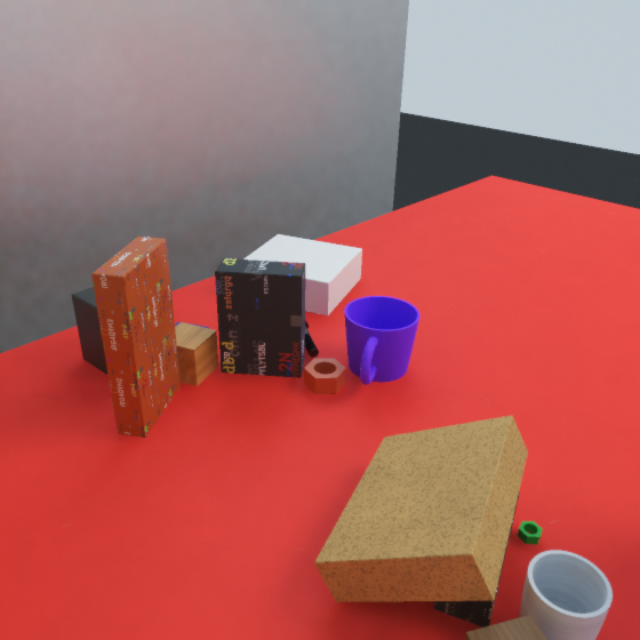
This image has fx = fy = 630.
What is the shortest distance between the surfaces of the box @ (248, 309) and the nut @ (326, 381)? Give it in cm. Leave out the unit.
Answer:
0.8
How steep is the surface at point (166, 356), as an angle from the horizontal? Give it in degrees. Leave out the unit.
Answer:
90
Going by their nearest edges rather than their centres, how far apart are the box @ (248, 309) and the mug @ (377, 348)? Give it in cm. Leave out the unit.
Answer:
4.3
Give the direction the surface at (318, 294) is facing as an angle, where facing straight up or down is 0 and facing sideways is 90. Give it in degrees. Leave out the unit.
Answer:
90
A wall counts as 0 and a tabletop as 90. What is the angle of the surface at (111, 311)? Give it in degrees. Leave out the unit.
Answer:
0
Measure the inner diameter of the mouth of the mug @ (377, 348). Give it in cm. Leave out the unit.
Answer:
7.6
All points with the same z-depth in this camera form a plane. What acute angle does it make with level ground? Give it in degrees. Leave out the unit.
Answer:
62
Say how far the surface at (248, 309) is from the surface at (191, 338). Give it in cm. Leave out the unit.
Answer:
7.1
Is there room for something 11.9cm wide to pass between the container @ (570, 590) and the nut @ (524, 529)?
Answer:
No
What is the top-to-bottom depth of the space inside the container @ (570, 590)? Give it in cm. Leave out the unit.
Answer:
5.0
